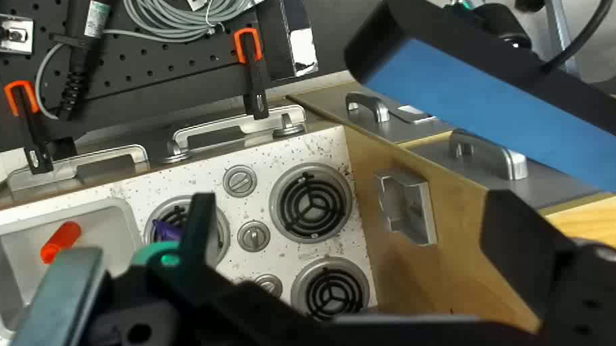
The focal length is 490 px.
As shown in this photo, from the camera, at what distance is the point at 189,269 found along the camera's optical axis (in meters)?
0.107

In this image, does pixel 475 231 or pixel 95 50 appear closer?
pixel 475 231

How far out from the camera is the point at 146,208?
736 mm

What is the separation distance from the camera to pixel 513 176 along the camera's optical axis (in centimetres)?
44.3

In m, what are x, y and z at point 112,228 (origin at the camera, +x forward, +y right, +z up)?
(0.808, -0.328, -0.094)

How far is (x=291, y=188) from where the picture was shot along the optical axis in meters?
0.765

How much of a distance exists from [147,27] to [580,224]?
1.488ft

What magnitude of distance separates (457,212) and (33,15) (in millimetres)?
486

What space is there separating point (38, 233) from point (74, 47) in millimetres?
408

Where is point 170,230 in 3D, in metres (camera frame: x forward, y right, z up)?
(0.711, -0.202, -0.084)

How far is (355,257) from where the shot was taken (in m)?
0.809

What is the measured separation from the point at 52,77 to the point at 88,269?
51.4cm

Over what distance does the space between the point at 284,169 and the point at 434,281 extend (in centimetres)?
29.3

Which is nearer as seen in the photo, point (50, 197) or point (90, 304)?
point (90, 304)

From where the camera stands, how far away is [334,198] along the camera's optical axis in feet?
2.564

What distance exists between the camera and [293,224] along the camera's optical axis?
0.778m

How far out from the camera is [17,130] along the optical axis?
55.2 cm

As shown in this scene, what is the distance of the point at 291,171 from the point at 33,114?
37.0 cm

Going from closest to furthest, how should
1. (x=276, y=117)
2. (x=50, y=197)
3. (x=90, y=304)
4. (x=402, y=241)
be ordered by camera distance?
(x=90, y=304)
(x=402, y=241)
(x=50, y=197)
(x=276, y=117)

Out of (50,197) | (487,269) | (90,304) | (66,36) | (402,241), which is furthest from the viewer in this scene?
(50,197)

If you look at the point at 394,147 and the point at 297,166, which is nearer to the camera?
the point at 394,147

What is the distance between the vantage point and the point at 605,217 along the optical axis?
0.376m

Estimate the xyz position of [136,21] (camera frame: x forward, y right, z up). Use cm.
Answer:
(52.9, -19.0, 16.9)
